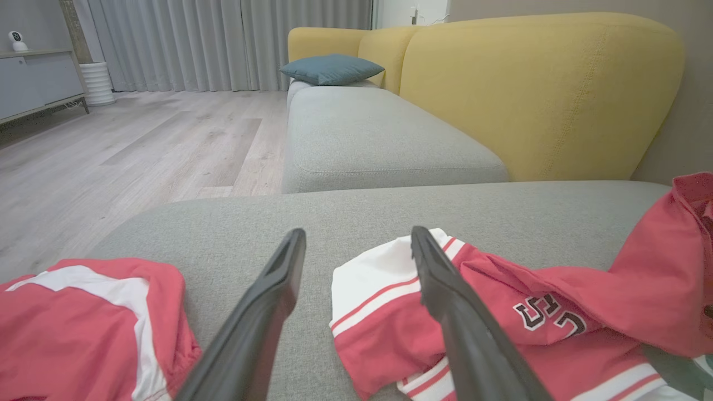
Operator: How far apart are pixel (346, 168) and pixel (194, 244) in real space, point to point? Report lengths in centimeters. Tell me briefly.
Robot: The direct distance between pixel (346, 168) and pixel (194, 244) works out to 36.4 centimeters.
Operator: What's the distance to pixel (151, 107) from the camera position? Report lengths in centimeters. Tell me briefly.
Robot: Pixel (151, 107) appears at a camera distance of 245.0 centimeters.
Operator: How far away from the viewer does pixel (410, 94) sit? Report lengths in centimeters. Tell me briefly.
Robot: The camera is separated from pixel (410, 94) by 139.2 centimeters.
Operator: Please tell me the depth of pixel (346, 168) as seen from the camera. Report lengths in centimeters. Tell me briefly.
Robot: Pixel (346, 168) is at a depth of 60.4 centimeters.
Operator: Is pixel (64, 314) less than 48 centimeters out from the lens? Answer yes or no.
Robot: yes
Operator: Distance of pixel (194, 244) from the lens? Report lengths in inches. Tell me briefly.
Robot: The estimated depth of pixel (194, 244) from the camera is 12.2 inches.
